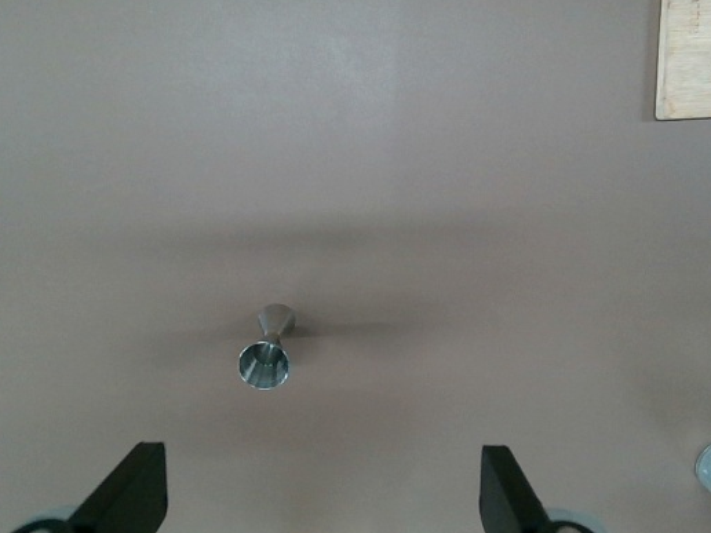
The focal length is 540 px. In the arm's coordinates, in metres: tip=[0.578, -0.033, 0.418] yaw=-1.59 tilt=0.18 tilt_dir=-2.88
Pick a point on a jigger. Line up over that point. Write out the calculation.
Jigger: at (262, 361)
Going straight down, the gripper lands at: (330, 208)
Offset right in the picture ≈ -0.068 m
Offset up in the picture ≈ -0.124 m
Picture right, in the arm's axes = (cos(yaw), sin(yaw)) = (cos(-1.59), sin(-1.59)) = (-0.019, -1.000)
Picture up, in the arm's axes = (-sin(yaw), cos(yaw)) = (1.000, -0.019)
Move = offset right × picture right + offset up × picture up = -0.068 × (-0.019, -1.000) + (-0.124) × (1.000, -0.019) = (-0.123, 0.070) m
New position = tip + move = (0.578, -0.033) + (-0.123, 0.070) = (0.455, 0.037) m
Distance to move = √((-0.123)² + 0.070²) = 0.142 m
Lined up already (within 0.02 m)? 0.142 ≥ 0.02, so no
